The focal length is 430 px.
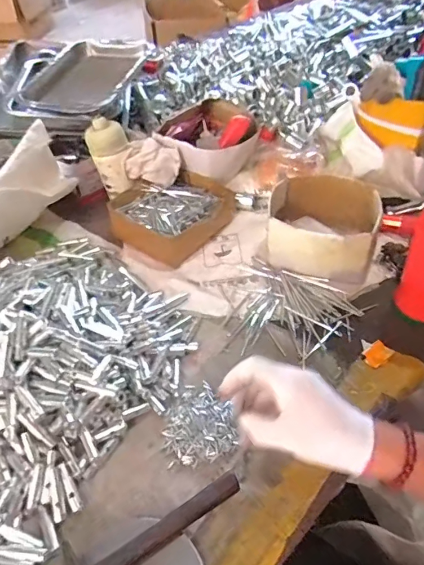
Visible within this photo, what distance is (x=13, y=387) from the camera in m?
0.483

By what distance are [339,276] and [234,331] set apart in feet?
0.599

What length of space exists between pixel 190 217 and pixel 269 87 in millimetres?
340

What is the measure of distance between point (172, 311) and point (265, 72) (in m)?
0.574

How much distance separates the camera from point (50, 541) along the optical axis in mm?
413

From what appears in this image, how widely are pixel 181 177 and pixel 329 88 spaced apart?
38.1 cm

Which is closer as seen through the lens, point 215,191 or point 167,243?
point 167,243

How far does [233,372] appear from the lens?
405 mm

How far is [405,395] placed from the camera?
50.8 cm

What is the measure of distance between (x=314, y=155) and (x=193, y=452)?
1.844 feet

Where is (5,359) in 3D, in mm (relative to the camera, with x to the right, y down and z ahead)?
(-232, 87, 495)

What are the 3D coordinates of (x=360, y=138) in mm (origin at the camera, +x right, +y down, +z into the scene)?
(261, -253, 755)

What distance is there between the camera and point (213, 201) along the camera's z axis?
0.764m

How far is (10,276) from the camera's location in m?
0.601

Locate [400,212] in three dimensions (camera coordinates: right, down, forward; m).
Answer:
(0.328, -0.121, 0.735)

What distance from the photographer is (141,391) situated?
508 millimetres

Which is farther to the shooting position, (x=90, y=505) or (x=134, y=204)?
(x=134, y=204)

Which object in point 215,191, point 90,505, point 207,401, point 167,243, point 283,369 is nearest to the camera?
point 283,369

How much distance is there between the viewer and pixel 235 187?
33.14 inches

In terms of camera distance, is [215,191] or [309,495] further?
[215,191]

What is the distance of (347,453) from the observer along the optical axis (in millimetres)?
357

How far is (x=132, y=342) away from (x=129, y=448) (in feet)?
0.427

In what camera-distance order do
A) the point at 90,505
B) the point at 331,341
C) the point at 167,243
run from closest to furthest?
the point at 90,505, the point at 331,341, the point at 167,243
